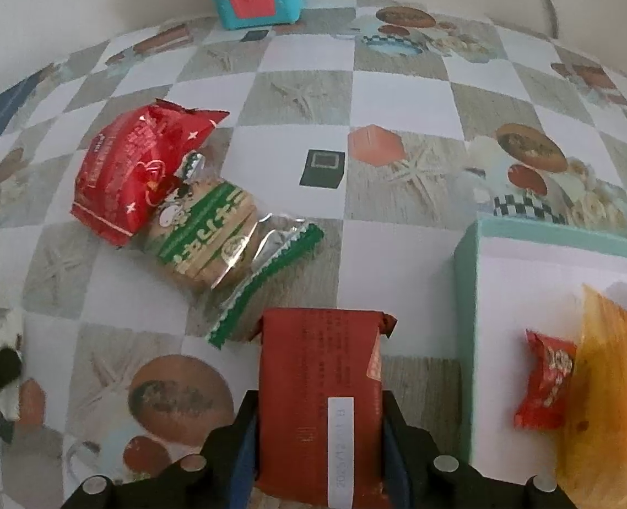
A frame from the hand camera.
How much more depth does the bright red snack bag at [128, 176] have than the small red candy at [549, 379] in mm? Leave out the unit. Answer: 32
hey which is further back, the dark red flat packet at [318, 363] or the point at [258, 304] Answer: point at [258, 304]
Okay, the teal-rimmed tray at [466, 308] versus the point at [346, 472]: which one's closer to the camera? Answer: point at [346, 472]
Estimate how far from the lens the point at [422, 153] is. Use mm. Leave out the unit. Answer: 171
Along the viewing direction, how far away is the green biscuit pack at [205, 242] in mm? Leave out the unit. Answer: 134
